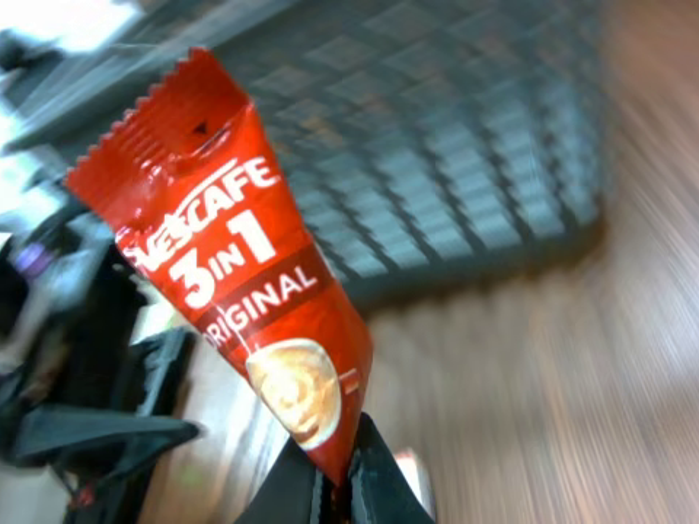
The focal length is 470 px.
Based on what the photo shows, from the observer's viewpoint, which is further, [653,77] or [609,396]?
[653,77]

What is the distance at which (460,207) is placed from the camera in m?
0.342

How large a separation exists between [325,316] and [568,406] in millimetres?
285

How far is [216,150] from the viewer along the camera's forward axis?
0.242ft

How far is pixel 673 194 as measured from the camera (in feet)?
1.213

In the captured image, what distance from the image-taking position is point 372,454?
0.073 m

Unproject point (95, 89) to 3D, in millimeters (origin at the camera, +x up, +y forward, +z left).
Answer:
(101, 270, 148)

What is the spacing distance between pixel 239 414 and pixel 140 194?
1.276 ft

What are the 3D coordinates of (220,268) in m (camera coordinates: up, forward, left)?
(-0.001, 0.072, 0.020)

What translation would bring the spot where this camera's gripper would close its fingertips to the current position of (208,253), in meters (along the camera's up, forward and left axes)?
(0.036, -0.022, 0.019)

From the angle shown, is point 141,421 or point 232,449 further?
point 232,449

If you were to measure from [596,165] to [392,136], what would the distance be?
0.476 ft

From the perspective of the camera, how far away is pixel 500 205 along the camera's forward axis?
340 mm

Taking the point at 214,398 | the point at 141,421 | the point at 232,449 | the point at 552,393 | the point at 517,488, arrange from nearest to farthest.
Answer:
the point at 141,421 < the point at 517,488 < the point at 552,393 < the point at 232,449 < the point at 214,398

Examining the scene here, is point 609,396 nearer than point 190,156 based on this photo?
No

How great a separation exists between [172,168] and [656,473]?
0.994ft

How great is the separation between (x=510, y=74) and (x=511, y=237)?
0.464ft

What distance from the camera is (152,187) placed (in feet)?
0.248

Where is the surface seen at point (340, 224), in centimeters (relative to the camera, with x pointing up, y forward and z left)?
(2.8, 36.1, 0.7)

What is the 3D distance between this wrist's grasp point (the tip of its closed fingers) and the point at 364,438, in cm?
1.8

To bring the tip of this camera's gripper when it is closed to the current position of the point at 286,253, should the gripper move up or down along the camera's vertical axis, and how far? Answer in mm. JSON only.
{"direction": "up", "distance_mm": 36}

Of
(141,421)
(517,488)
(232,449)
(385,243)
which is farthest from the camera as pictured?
(232,449)

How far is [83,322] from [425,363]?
242 mm

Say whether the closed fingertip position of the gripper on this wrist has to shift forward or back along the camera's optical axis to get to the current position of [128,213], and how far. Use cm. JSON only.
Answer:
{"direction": "back", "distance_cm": 1.7}

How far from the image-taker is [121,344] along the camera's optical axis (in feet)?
0.915

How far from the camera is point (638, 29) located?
0.519 meters

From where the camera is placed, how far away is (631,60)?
1.616 ft
